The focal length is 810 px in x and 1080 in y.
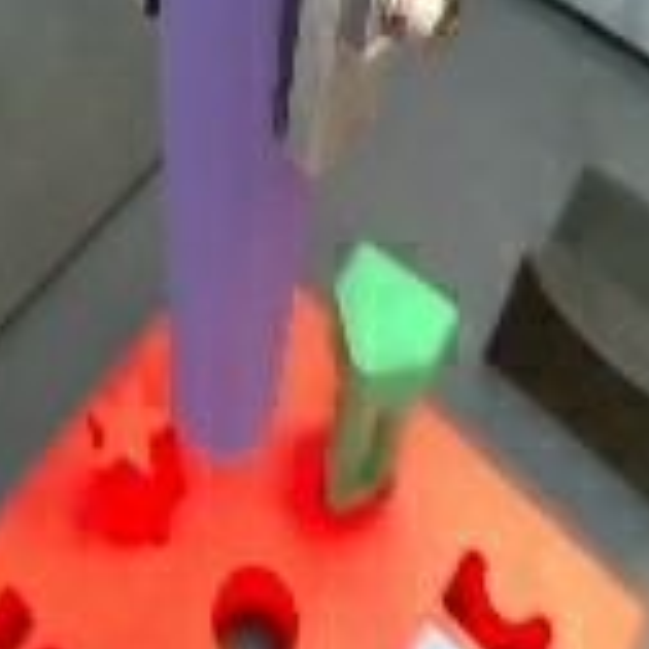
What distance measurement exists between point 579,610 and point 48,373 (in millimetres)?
276

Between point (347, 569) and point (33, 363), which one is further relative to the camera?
point (33, 363)

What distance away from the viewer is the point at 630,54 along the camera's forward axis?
23.26 inches

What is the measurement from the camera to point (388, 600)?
362 millimetres

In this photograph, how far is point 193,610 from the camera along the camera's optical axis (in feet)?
1.144

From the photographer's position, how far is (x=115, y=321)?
457mm

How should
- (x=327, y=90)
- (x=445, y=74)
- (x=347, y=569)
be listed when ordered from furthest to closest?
(x=445, y=74), (x=347, y=569), (x=327, y=90)

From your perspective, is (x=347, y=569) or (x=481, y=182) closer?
(x=347, y=569)

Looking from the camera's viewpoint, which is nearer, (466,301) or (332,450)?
(332,450)

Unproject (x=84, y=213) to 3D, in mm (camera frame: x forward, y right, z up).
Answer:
(470, -144, 49)

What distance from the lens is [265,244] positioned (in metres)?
0.181

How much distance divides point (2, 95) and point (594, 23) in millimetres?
407

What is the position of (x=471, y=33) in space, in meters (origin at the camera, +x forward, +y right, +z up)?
(0.585, 0.104, 0.156)

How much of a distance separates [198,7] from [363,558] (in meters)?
0.261

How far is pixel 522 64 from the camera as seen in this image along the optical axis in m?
0.578

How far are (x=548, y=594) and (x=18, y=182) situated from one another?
12.30 inches

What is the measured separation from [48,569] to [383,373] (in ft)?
0.544

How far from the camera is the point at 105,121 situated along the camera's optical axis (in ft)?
1.557

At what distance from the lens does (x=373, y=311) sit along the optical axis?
296 mm

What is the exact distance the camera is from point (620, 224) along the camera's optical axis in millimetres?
493

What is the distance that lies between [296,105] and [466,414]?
33.8 cm

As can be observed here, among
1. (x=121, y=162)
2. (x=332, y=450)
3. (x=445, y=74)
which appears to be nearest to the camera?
(x=332, y=450)

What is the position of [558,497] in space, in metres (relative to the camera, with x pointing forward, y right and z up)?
(0.447, 0.118, -0.065)
